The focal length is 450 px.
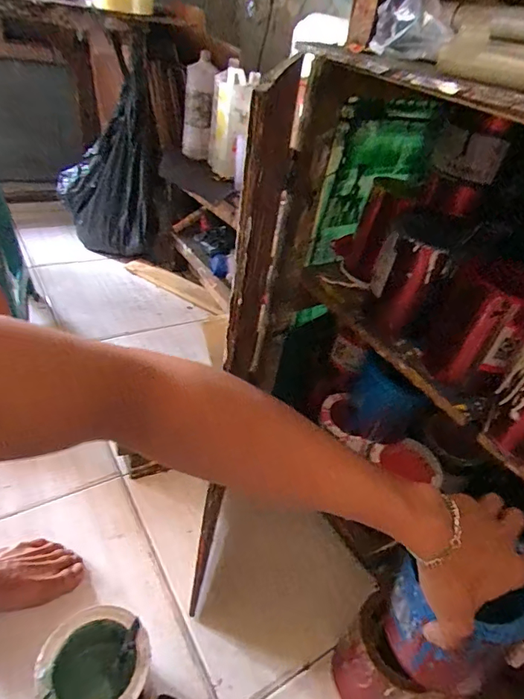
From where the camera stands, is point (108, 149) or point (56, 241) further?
point (56, 241)

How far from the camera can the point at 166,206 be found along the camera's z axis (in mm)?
1412

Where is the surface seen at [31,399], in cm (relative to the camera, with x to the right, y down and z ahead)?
(-12.0, 2.6, 23.2)

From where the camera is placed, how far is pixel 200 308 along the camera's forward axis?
1305 mm

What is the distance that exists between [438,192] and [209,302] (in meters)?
0.790

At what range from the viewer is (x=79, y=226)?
1.417 metres

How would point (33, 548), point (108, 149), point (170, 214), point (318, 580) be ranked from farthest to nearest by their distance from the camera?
point (170, 214)
point (108, 149)
point (318, 580)
point (33, 548)

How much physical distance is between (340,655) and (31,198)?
62.39 inches

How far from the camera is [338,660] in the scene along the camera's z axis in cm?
60.6

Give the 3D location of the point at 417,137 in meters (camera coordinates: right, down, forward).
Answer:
(0.244, -0.334, 0.703)

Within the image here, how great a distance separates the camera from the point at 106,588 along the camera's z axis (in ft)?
2.130

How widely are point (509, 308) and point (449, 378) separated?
122 millimetres

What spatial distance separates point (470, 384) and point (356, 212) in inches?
13.32

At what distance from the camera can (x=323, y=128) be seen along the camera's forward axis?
1.819 feet

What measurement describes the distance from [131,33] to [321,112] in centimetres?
86.7

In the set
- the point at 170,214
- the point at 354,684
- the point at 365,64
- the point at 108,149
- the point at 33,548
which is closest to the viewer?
the point at 365,64

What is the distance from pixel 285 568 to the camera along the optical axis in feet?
2.530

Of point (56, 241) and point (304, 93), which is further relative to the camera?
point (56, 241)

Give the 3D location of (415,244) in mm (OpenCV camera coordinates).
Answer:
(189, -129, 547)

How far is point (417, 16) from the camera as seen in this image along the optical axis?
45.5cm

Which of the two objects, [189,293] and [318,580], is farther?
[189,293]

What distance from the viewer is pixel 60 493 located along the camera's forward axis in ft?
2.473

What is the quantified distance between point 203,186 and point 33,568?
3.013ft
